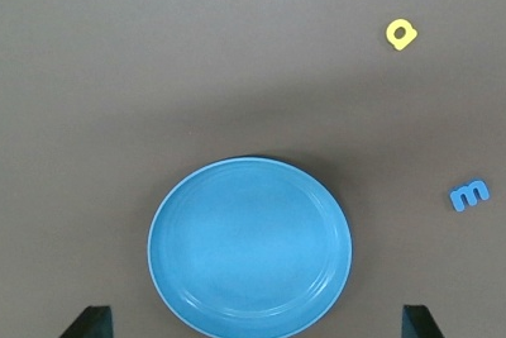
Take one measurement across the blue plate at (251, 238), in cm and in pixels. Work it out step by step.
Real size ≈ 19.7 cm
Edge pixels: (148, 250), (351, 250)
Size in pixels = 351 - 148 = 203 px
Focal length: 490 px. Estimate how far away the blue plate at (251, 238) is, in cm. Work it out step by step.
Depth = focal length × real size / size in pixels = 490 × 19.7 / 203 = 47.6 cm
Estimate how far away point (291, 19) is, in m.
0.45
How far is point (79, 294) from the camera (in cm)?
50.6
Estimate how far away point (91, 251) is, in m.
0.50
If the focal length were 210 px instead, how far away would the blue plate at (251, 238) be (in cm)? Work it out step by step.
Depth = focal length × real size / size in pixels = 210 × 19.7 / 203 = 20.4 cm
